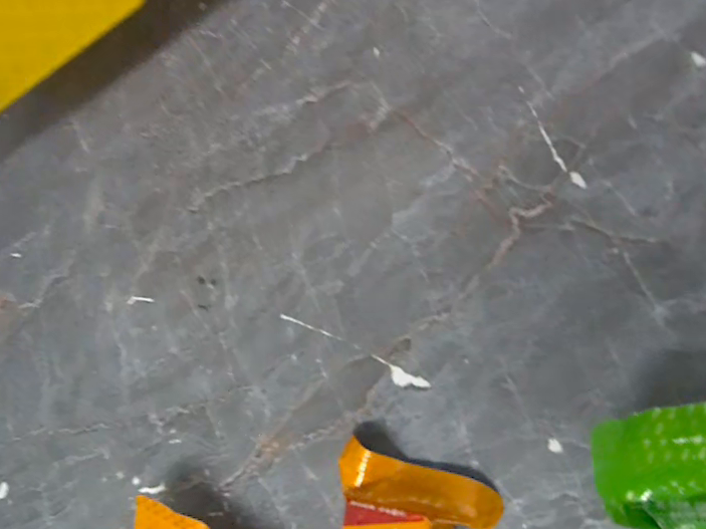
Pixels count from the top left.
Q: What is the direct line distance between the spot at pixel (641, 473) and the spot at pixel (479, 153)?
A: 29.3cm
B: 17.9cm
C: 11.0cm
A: C: 11.0cm
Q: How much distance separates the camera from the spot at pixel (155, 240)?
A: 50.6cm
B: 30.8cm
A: B: 30.8cm
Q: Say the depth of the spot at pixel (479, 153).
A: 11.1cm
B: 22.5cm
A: B: 22.5cm
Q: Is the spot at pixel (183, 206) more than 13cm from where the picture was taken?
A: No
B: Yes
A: B: Yes
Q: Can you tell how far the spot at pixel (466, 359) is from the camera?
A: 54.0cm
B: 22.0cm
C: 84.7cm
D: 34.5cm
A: B: 22.0cm
